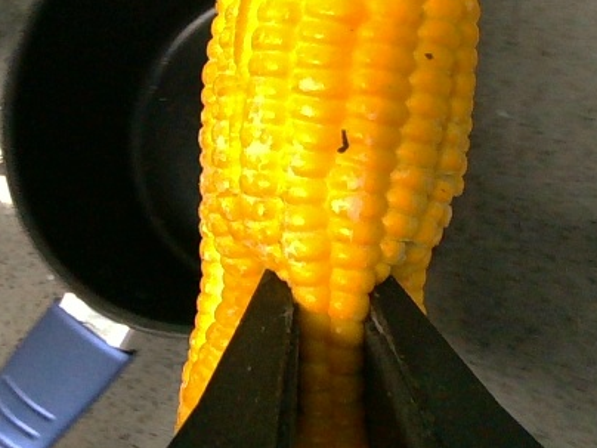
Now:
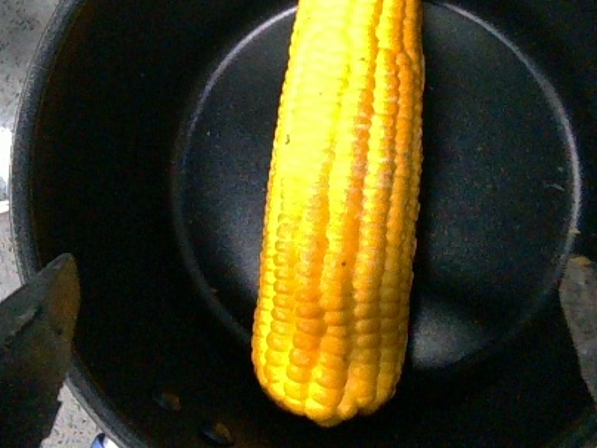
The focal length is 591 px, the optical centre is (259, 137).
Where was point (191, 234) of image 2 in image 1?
[144, 176]
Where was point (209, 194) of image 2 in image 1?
[159, 145]
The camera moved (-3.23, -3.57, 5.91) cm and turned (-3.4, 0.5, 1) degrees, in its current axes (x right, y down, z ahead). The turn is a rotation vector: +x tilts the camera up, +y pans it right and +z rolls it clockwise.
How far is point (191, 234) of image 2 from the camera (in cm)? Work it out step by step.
Match in image 1: (144, 176)
Lens distortion: small
With the camera's turn undone = (144, 176) rotated by (3.4, -0.5, -1) degrees = (139, 143)
Disparity in y = 143 - 234 = -91 px
Pixels from centre = 143 - 137 = 6 px
Depth = (focal length * move down - pixels from centre * move ahead) / disparity = (591 * (-3.57) - 6 * 5.91) / (-91) = (-2109.87 - 35.46) / (-91) = -2145.33 / (-91) = 23.6 cm
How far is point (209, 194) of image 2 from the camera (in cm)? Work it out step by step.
Match in image 1: (159, 145)
Lens distortion: small
With the camera's turn undone = (159, 145) rotated by (3.4, -0.5, -1) degrees = (153, 112)
Disparity in y = 112 - 194 = -82 px
Pixels from centre = 112 - 137 = -25 px
Depth = (focal length * move down - pixels from centre * move ahead) / disparity = (591 * (-3.57) - (-25) * 5.91) / (-82) = (-2109.87 - (-147.75)) / (-82) = -1962.12 / (-82) = 23.9 cm
